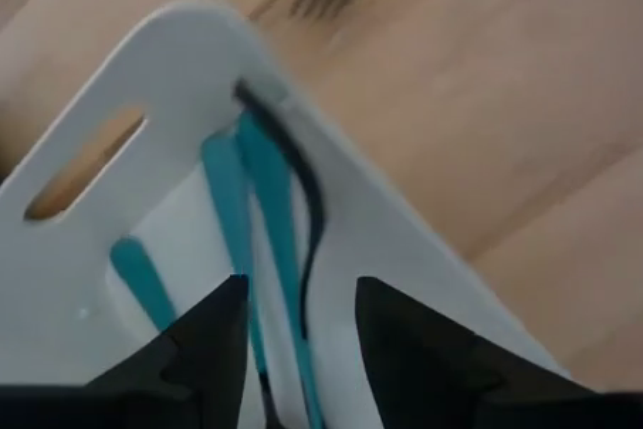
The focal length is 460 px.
lateral gap from the jaws to the teal handle at pixel (129, 259) - 74 mm left
forward distance from the jaw tips along the gripper's pointing direction to the teal handle at pixel (129, 259) - 96 mm
